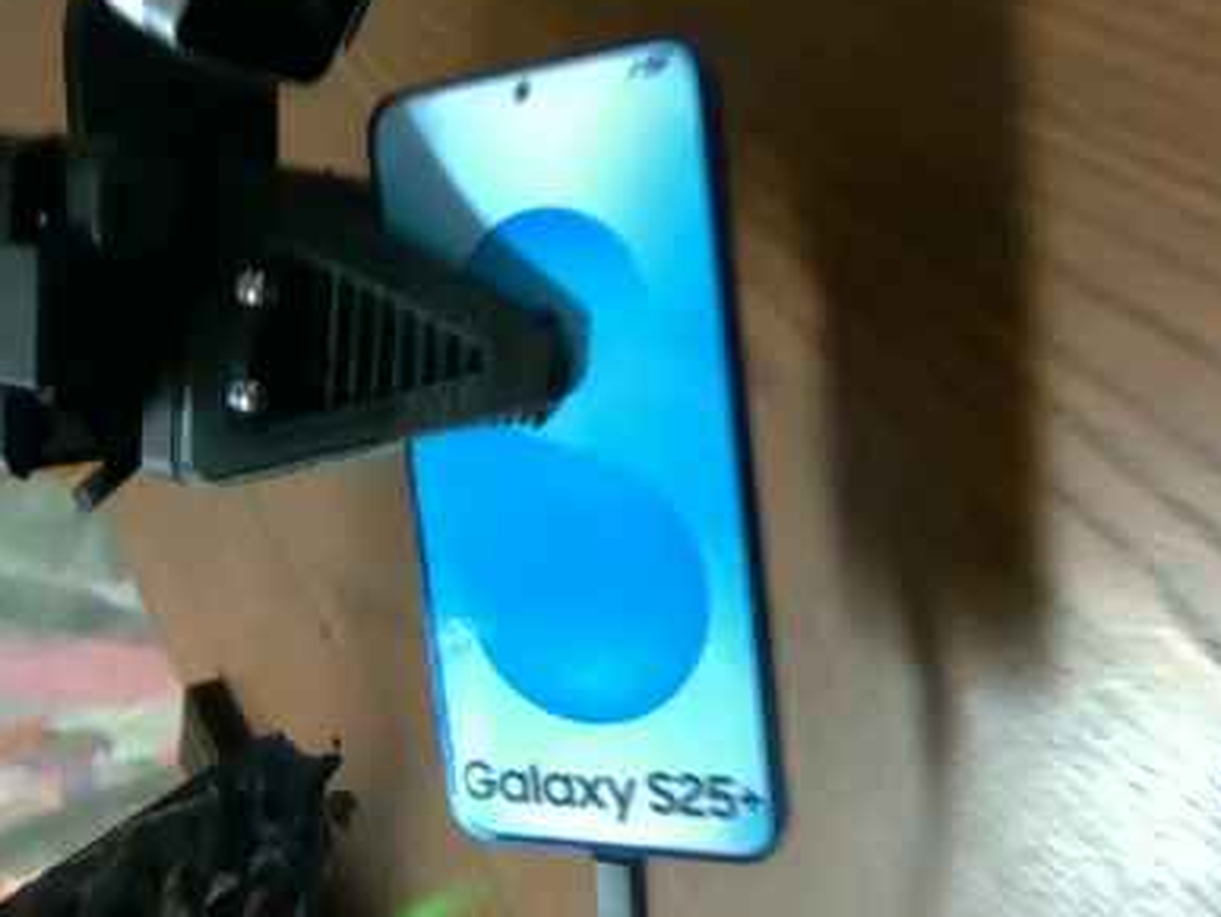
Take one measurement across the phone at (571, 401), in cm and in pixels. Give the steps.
Actual size ≈ 15.1 cm
Edges: (536, 67), (620, 850)
Size in the image = √((620 - 536)² + (850 - 67)²) = 787 px
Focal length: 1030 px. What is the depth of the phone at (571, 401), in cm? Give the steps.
Distance from the camera = focal length · actual size / size in the image = 1030 · 15.1 / 787 = 19.8 cm
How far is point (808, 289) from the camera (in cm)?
25.6
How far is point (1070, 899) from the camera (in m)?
0.22
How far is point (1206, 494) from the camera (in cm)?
19.0
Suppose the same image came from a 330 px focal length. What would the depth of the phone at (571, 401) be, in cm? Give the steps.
Distance from the camera = focal length · actual size / size in the image = 330 · 15.1 / 787 = 6.3 cm
